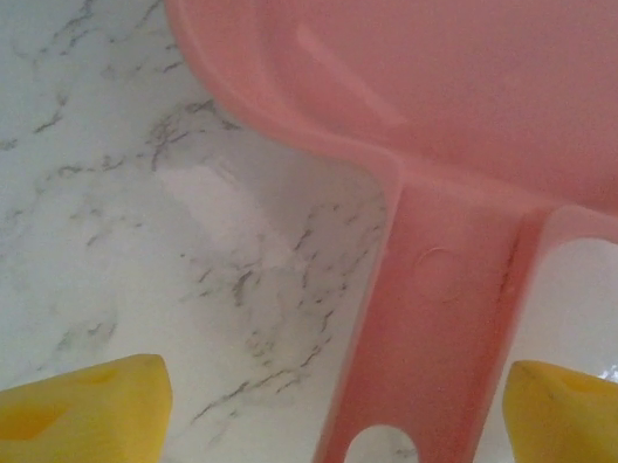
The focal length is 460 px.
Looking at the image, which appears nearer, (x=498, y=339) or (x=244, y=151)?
(x=498, y=339)

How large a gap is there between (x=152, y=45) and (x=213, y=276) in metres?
0.061

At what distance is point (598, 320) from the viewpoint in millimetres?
104

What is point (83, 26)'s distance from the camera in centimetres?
12.3

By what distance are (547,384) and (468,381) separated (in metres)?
0.015

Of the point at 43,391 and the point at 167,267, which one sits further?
the point at 167,267

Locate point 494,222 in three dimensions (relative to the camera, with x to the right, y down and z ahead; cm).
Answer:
(3.5, -0.2, 8.5)

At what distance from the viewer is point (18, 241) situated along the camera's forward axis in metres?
0.131

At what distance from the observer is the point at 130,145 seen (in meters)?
0.123

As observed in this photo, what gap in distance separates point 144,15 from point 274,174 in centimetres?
5.3

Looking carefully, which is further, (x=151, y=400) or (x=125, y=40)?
(x=125, y=40)

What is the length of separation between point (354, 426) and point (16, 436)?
0.057 m

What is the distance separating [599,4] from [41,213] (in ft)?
0.489

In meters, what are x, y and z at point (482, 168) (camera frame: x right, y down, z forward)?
(0.041, -0.015, 0.106)

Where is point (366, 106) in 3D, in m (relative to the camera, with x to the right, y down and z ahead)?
(0.014, -0.030, 0.110)

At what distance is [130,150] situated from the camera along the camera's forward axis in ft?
0.402

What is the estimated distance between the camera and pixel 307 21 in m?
0.112

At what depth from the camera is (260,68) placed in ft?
0.376

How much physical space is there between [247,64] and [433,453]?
98 millimetres

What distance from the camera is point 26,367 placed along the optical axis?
0.133m

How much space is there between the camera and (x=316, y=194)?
4.49 inches
